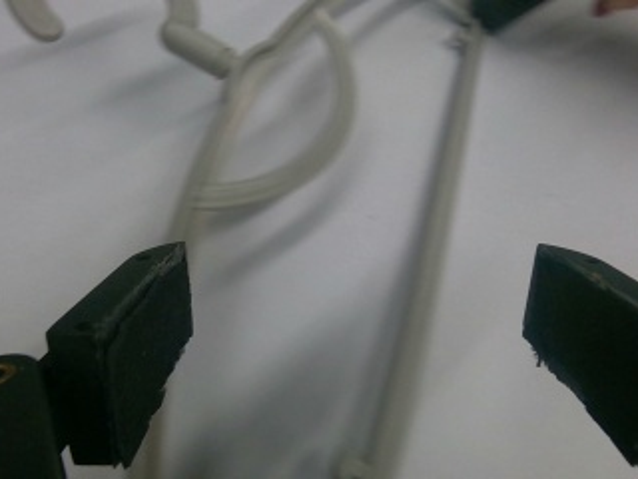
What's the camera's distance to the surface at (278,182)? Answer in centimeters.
Approx. 18.4 centimeters.
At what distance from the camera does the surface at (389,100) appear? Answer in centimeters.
Approx. 22.4 centimeters.
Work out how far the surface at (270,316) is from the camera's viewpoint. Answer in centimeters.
Approx. 15.9 centimeters.
